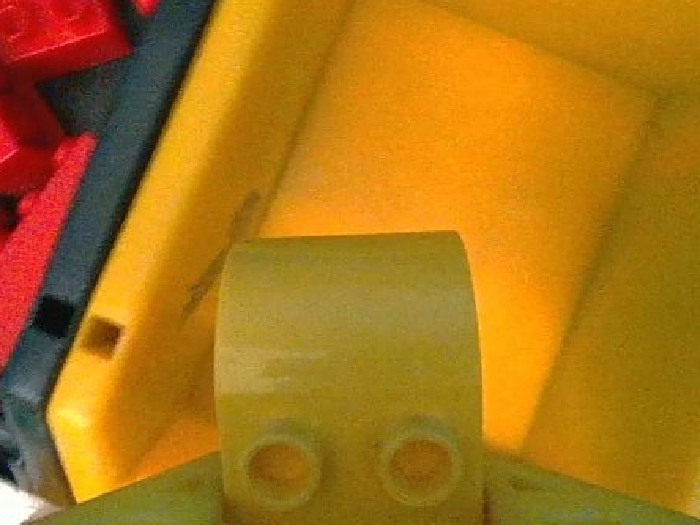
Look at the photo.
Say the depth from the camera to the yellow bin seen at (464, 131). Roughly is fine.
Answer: ~7 in
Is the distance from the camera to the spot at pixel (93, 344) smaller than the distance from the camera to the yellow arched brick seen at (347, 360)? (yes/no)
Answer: no
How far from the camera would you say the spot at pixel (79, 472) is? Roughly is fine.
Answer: ~5 in
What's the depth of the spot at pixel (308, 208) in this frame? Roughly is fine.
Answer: ~7 in
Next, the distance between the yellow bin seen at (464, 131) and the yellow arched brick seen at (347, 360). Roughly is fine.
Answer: ~5 in
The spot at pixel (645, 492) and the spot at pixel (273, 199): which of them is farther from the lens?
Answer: the spot at pixel (273, 199)
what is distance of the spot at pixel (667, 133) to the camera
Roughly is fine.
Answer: ~7 in
